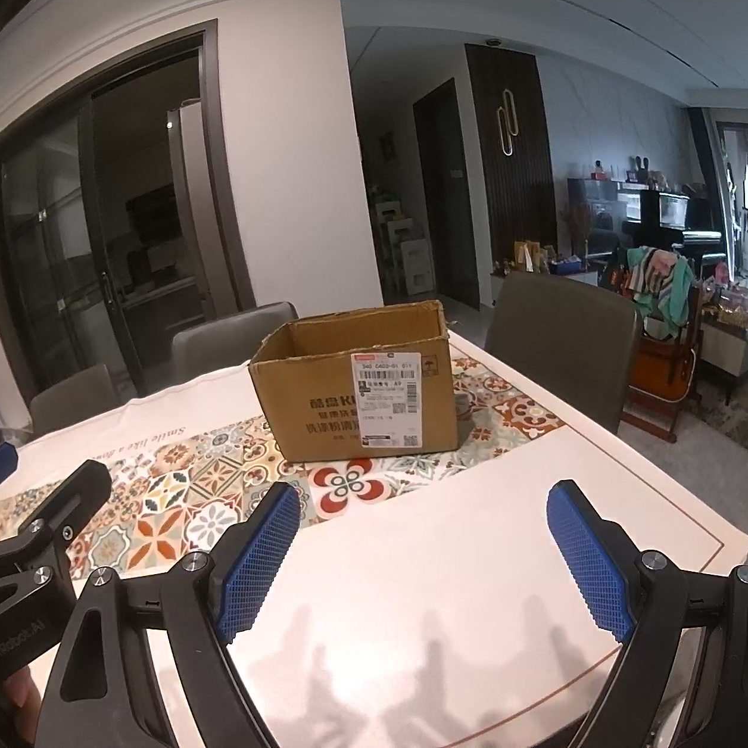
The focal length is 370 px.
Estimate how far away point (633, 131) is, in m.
2.591
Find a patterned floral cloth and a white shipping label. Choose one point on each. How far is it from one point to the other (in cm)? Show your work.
Patterned floral cloth: pixel (177, 496), depth ≈ 41.1 cm
White shipping label: pixel (388, 380), depth ≈ 39.3 cm
Gap across the image ≈ 34.4 cm
Depth gap = 41.1 - 39.3 = 1.8 cm
Total distance = √(gap across the image² + depth gap²) = √(34.4² + 1.8²) = 34.4 cm
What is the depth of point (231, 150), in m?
1.170
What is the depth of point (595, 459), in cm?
39.4
